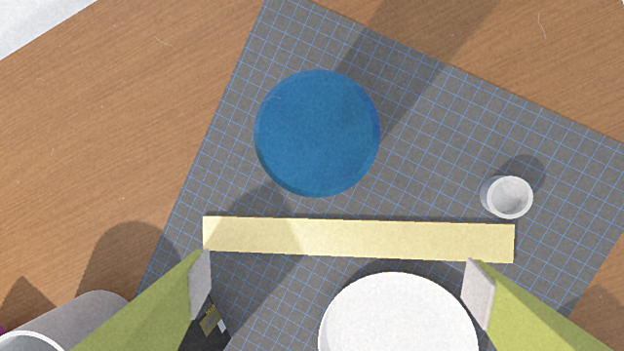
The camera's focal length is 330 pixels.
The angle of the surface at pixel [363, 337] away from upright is 90 deg.
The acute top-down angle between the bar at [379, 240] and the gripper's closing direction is 2 deg.
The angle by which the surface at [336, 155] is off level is 0 deg.
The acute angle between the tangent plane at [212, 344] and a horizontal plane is 90 deg.
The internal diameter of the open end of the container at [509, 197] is 3 cm.
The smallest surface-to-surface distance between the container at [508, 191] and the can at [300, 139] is 10 cm.
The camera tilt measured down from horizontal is 81 deg.
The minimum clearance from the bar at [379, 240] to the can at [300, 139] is 4 cm.
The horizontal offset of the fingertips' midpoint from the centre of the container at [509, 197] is 13 cm.
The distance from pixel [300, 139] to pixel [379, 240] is 15 cm.
